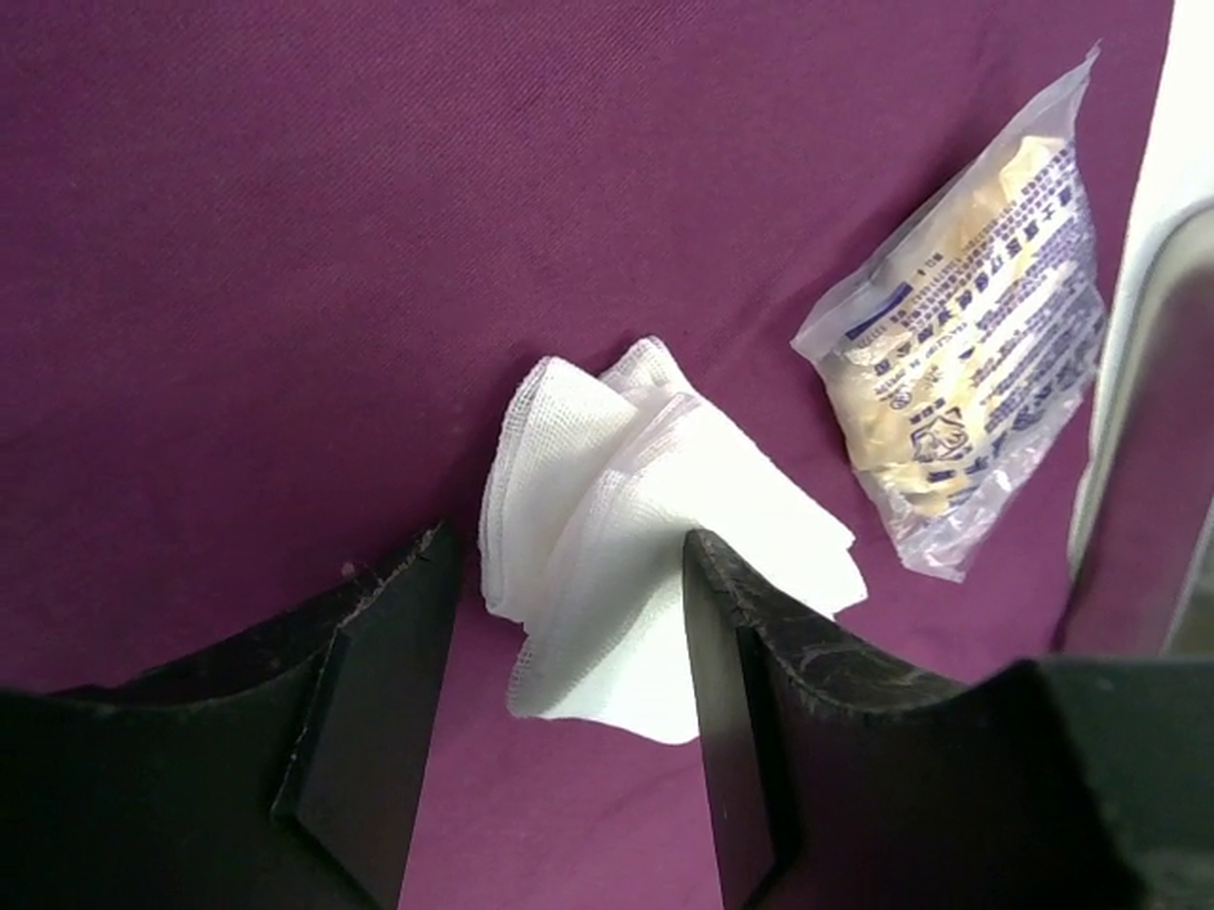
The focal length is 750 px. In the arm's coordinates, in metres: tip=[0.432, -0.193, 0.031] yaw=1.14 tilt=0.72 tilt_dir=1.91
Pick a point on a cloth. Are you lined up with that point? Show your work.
Cloth: at (613, 465)
Where the gripper would land if lowered straight down: (566, 545)
Error right in the picture ≈ 0.006 m
Error up in the picture ≈ 0.019 m
Picture right, in the arm's axes = (cos(yaw), sin(yaw)) = (cos(1.14), sin(1.14)) = (0.418, 0.909)
Picture up, in the arm's axes = (-sin(yaw), cos(yaw)) = (-0.909, 0.418)
Move = error right * picture right + error up * picture up = 0.006 * (0.418, 0.909) + 0.019 * (-0.909, 0.418) = (-0.015, 0.013) m
New position = tip + move = (0.432, -0.193) + (-0.015, 0.013) = (0.417, -0.180) m
Length of the move = sqrt((-0.015)^2 + 0.013^2) = 0.01985 m
Lined up (within 0.02 m)? 0.01985 < 0.02, so yes
